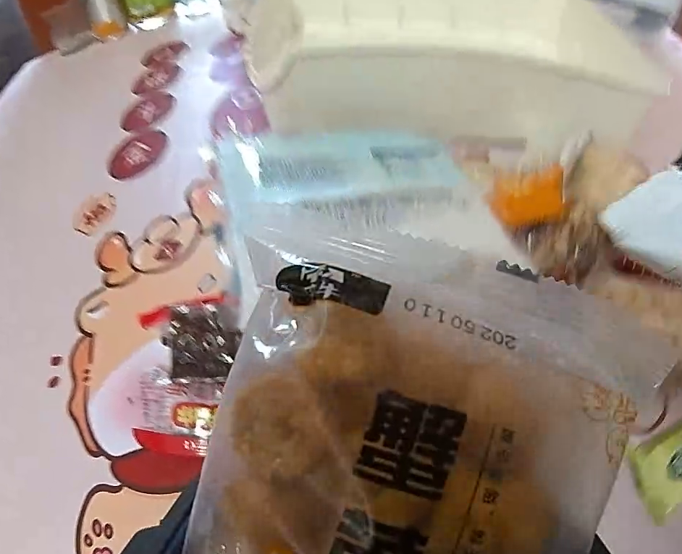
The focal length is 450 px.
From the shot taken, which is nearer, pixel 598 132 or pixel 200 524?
pixel 200 524

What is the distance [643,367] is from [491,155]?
0.915 feet

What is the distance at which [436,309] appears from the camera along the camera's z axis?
80mm

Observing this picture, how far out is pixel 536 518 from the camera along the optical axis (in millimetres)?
63

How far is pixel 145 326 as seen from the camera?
0.25 metres

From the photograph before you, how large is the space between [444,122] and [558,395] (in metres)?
0.29

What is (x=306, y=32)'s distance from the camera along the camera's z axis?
0.45 metres

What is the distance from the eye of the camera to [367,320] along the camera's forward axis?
8.0 centimetres

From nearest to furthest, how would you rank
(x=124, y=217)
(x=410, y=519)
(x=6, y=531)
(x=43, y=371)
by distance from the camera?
(x=410, y=519) < (x=6, y=531) < (x=43, y=371) < (x=124, y=217)

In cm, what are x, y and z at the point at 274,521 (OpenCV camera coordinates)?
(-1.2, 4.2, 6.9)

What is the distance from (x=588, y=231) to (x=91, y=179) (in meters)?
0.38

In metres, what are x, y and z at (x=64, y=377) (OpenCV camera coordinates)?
(-0.173, 0.054, 0.233)

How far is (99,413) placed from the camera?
8.64 inches

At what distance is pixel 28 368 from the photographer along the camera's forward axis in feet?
0.78

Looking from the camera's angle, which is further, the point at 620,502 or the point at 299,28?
the point at 299,28

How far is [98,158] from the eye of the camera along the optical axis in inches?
13.85

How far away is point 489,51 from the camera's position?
261mm

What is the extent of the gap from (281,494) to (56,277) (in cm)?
28.9

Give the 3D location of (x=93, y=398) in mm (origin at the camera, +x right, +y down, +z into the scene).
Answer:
(-146, 64, 225)

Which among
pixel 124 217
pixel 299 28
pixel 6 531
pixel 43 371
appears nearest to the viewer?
pixel 6 531

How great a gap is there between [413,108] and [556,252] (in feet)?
0.48

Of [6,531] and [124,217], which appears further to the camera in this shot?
[124,217]

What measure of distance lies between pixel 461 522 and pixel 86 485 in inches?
8.68
